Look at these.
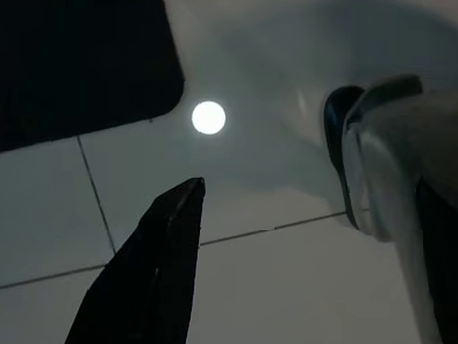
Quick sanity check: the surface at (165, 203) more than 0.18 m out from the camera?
no
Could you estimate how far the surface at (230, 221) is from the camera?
about 0.598 m
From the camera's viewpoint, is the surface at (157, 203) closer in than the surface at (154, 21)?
yes
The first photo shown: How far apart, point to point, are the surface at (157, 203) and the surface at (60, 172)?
about 0.527 m
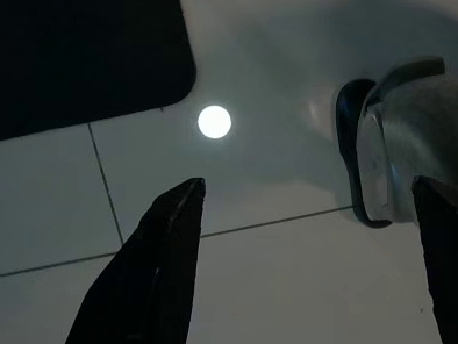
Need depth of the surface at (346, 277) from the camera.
about 0.613 m
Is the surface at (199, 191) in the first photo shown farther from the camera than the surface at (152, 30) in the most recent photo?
no
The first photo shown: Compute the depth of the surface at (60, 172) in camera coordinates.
about 0.587 m
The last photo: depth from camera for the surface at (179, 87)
about 0.556 m
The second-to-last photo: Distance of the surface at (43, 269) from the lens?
about 0.624 m
